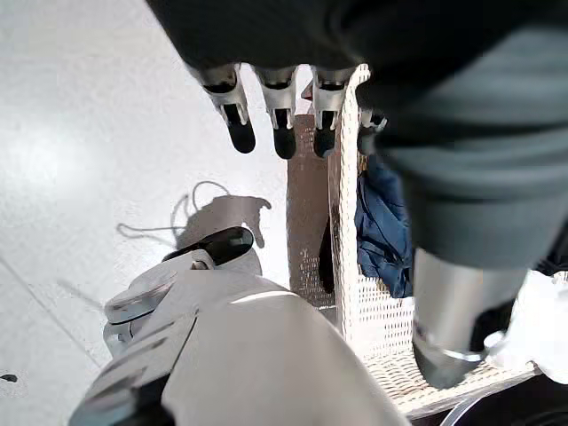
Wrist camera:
(1) Looking at this photo, is point (262,208) or point (178,343) farther from where the picture was taken?
Solution: Point (262,208).
(2) Is point (553,144) at less than 110 mm from the camera?
Solution: Yes.
(3) Along the viewing direction, how far away is point (188,24)?
Solution: 64 mm.
(4) distance from camera to point (175,373)?
Solution: 81 mm.
(5) Depth reading at point (216,386)?
Solution: 72 mm.
